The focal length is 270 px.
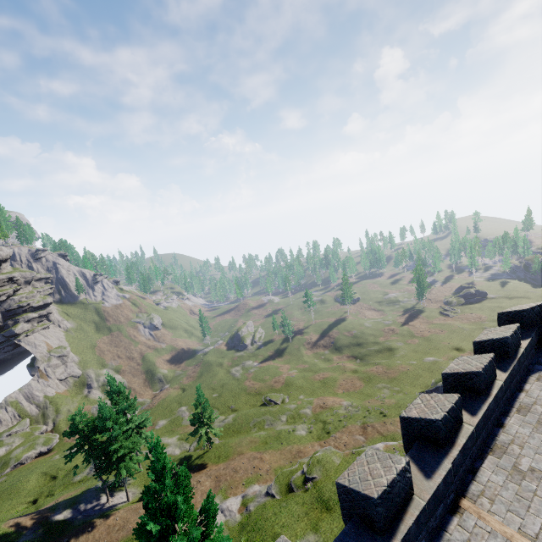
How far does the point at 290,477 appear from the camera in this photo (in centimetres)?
2808

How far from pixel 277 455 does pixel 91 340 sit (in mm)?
69243

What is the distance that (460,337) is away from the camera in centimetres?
6594

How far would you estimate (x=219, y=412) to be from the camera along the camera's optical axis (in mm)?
55844

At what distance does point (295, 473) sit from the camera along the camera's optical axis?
28.2m

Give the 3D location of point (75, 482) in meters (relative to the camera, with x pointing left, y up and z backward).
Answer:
(29.42, -31.85, -40.84)

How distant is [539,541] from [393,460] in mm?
3364

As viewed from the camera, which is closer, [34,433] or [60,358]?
[34,433]

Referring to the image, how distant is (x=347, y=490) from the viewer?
6.32 meters

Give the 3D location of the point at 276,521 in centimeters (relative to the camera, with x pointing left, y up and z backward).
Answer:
(-46, -2086, -2259)

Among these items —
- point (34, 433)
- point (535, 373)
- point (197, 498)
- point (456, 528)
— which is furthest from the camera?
point (34, 433)

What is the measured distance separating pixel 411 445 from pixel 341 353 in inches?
2784

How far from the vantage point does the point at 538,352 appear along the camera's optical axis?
39.5 feet

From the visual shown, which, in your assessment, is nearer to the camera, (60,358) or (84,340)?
(60,358)

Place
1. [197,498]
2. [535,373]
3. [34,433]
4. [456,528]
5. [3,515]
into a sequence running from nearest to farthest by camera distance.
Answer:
[456,528]
[535,373]
[197,498]
[3,515]
[34,433]

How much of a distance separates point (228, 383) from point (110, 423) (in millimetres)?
38303

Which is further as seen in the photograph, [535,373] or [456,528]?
[535,373]

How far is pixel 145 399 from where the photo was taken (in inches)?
2746

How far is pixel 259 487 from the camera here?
3142 cm

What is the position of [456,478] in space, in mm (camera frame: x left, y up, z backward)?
(-4930, -5514, -7188)

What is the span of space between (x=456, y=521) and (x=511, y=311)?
985 cm

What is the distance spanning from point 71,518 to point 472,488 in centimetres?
4199

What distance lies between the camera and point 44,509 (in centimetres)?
3155
